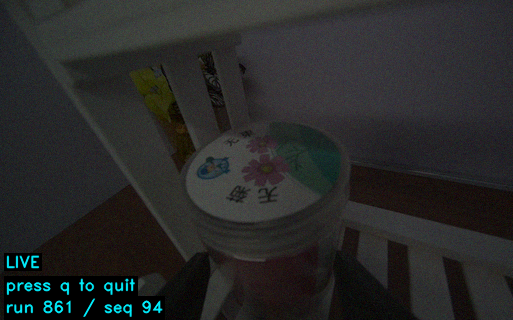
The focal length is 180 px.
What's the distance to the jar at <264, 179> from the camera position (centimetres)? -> 8.2 centimetres
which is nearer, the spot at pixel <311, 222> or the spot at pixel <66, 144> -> the spot at pixel <311, 222>
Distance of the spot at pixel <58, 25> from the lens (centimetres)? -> 5.6 centimetres
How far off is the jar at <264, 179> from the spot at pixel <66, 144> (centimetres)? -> 55.7 centimetres
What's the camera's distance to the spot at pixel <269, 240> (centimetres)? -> 6.9 centimetres
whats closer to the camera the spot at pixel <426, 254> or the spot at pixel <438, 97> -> the spot at pixel <426, 254>
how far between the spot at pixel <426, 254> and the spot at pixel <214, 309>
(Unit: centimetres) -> 15.5 centimetres
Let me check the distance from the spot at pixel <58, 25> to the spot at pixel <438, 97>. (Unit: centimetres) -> 46.6 centimetres
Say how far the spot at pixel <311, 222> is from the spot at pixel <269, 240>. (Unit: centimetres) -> 1.7 centimetres
